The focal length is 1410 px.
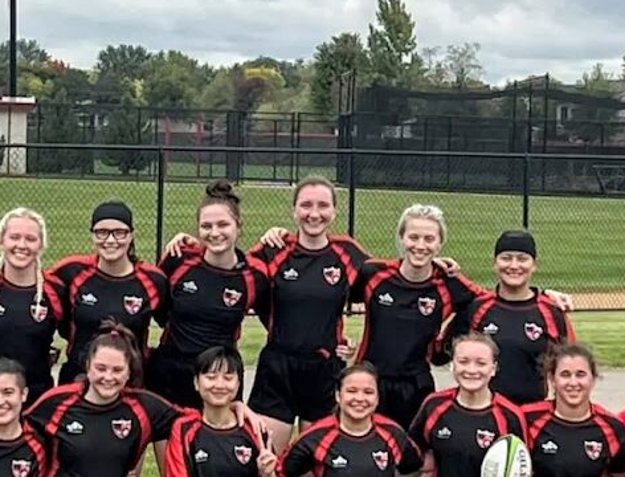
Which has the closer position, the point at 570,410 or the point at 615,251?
the point at 570,410

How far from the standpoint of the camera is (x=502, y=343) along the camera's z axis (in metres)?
6.10

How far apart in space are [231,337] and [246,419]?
74cm

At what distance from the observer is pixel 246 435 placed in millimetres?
5688

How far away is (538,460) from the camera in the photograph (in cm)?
568

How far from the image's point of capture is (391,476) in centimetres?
566

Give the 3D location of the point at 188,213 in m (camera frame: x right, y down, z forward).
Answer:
(-2.39, -0.47, 27.09)

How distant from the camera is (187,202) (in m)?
30.3

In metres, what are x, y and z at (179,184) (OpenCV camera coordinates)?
(-3.44, -1.39, 36.31)

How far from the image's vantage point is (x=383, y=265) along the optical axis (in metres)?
6.39

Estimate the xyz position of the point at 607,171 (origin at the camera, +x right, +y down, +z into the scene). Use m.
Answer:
(7.70, -1.75, 37.32)

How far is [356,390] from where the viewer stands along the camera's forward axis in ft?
18.3

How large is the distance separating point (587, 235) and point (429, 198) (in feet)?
19.7

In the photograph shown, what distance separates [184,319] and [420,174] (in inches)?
1224

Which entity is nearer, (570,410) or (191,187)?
(570,410)

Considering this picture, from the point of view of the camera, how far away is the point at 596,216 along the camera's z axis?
3176cm

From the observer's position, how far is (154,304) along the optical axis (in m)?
6.22

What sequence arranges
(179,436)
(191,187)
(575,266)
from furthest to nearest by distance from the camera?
(191,187) → (575,266) → (179,436)

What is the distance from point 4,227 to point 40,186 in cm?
2957

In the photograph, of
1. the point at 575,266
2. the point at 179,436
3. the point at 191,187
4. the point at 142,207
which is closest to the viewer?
the point at 179,436

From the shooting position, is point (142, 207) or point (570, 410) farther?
point (142, 207)

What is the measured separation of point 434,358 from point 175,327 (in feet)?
3.86

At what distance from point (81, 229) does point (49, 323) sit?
18.7 m
